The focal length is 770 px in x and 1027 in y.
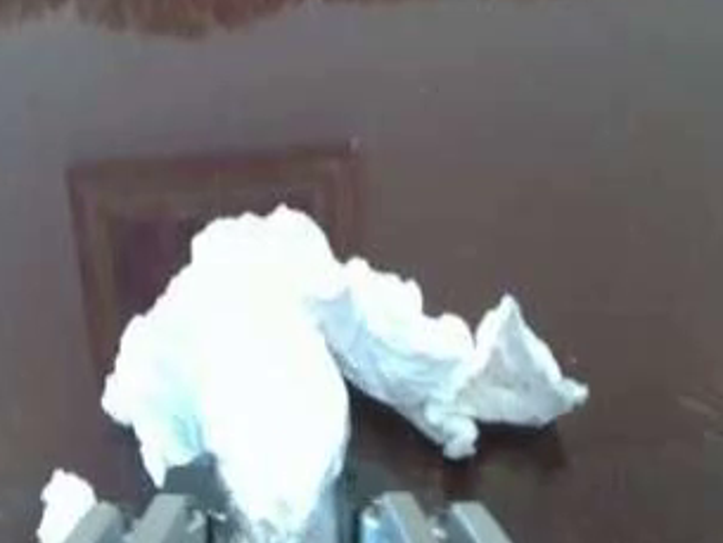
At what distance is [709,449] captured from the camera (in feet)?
0.76

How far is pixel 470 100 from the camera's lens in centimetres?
37.9

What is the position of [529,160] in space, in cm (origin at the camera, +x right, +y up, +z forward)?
(6.9, 3.6, 34.4)

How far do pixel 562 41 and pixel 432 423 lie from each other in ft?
0.83

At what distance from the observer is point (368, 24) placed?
441mm

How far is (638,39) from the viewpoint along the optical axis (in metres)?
0.43

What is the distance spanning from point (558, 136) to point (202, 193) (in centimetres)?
15.9

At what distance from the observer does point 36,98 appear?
0.37 meters

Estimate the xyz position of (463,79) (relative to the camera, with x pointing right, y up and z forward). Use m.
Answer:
(0.048, 0.072, 0.395)

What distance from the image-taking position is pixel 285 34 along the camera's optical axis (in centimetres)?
43.3

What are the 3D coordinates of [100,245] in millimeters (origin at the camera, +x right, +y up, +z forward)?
(-102, 8, 289)

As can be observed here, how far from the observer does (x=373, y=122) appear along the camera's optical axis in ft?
1.20

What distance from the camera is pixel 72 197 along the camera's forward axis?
0.31 metres

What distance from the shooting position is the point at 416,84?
391mm

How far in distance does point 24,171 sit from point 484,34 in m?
0.25
